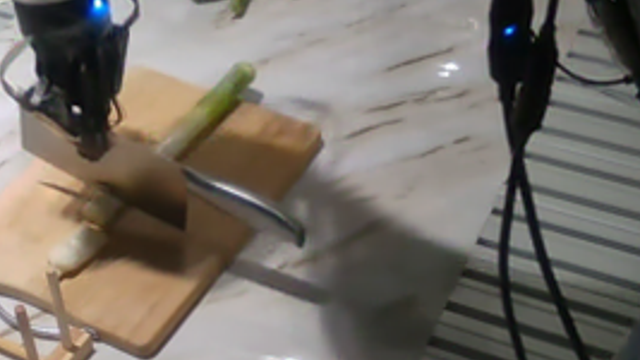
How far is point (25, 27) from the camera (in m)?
0.870
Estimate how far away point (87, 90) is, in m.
0.915
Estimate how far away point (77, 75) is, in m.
0.900
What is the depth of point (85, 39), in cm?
86.5
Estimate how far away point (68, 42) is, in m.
0.862
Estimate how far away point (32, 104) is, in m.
0.886
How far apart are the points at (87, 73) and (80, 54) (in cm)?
1.6
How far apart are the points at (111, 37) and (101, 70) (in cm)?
3.8
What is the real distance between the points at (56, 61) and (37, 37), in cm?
2.4
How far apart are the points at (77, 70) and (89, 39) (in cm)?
3.6
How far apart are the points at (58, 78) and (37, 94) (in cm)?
2.2
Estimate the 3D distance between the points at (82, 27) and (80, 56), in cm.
4.7
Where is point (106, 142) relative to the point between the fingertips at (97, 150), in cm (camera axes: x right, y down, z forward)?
0.9, -0.6, -0.3
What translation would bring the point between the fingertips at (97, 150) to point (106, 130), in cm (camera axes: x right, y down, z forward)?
1.0, -1.5, -1.5
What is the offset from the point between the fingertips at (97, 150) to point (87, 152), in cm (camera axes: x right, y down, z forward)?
-0.6, 0.5, -2.2
